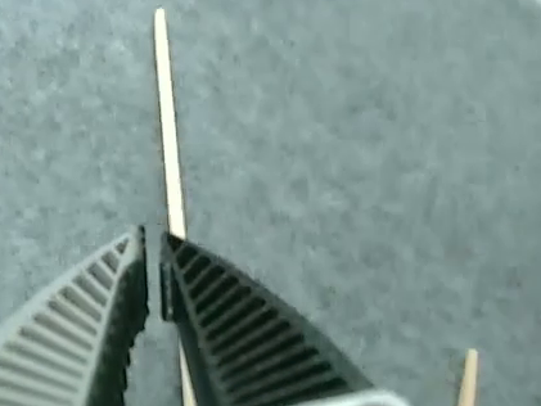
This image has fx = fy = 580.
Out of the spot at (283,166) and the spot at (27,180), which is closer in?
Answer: The spot at (27,180).
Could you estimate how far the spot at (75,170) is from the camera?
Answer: Approximately 20.9 cm.
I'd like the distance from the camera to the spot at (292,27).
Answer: Approximately 28.3 cm.
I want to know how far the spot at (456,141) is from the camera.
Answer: Approximately 29.1 cm.
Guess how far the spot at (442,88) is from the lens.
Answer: Approximately 30.3 cm.
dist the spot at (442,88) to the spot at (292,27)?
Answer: Approximately 8.4 cm.
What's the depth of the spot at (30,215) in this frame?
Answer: Approximately 19.6 cm.
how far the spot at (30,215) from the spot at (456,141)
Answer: Approximately 20.1 cm.
